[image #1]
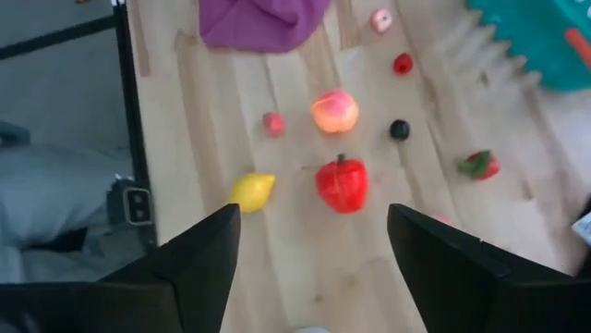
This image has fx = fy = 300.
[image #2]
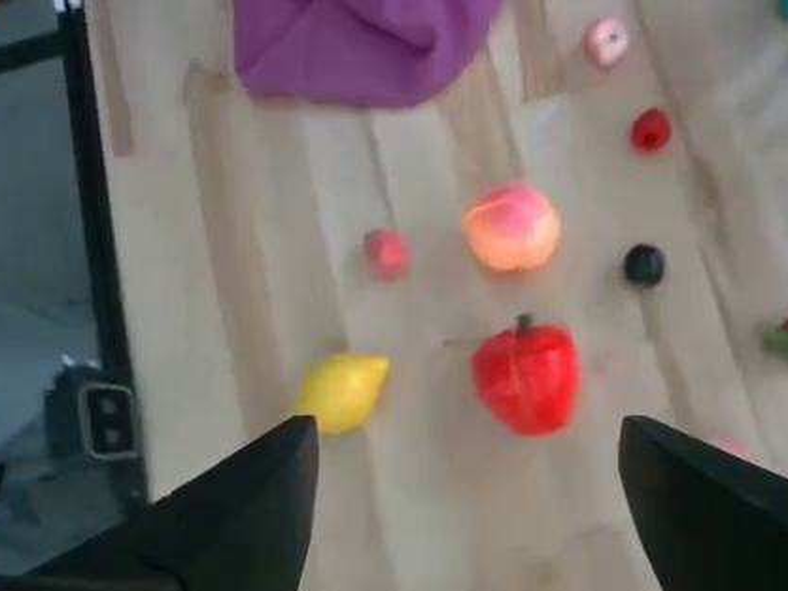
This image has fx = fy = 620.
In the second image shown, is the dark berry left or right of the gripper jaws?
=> right
